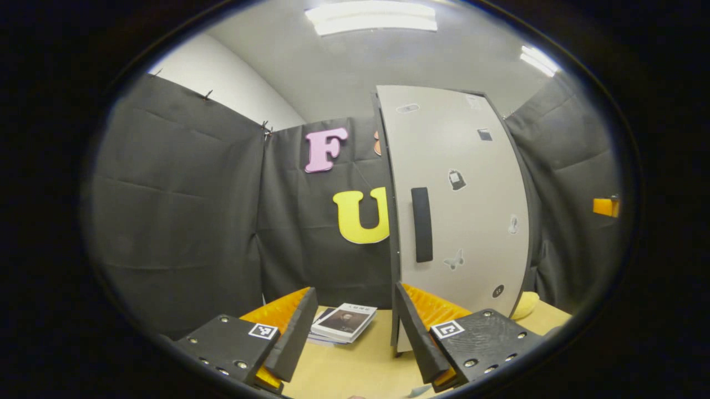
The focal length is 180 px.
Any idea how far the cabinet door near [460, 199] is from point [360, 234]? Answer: 657 mm
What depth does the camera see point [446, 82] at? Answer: 1637 mm
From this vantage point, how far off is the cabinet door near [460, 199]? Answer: 349 mm
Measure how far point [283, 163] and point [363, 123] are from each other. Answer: 645 mm
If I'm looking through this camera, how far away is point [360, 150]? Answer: 1079 mm
